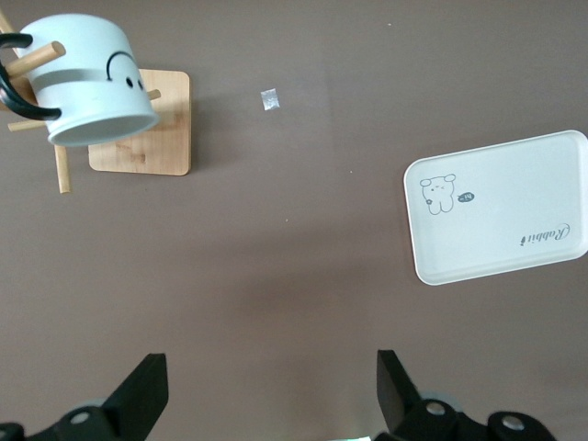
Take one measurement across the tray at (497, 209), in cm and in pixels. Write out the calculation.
Physical span ≈ 21.8 cm
Edges: (490, 146), (514, 269)
Span in the image = √((514 − 490)² + (269 − 146)²) = 125 px
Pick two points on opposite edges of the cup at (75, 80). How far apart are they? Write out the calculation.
Physical span ≈ 10.4 cm
Edges: (9, 107), (133, 58)
Span in the image = √((133 − 9)² + (107 − 58)²) = 133 px
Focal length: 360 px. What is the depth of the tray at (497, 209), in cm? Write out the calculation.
Distance from the camera = focal length × physical span ÷ span in the image = 360 × 21.8 ÷ 125 = 62.8 cm
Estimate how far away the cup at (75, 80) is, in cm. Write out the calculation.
Distance from the camera = focal length × physical span ÷ span in the image = 360 × 10.4 ÷ 133 = 28.2 cm
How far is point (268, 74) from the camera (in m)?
0.557
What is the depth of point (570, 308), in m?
0.633
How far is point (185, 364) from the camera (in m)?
0.651
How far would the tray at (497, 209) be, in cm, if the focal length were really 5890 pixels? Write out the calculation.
Distance from the camera = focal length × physical span ÷ span in the image = 5890 × 21.8 ÷ 125 = 1027.2 cm
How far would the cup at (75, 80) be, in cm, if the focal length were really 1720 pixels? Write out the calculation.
Distance from the camera = focal length × physical span ÷ span in the image = 1720 × 10.4 ÷ 133 = 134.5 cm
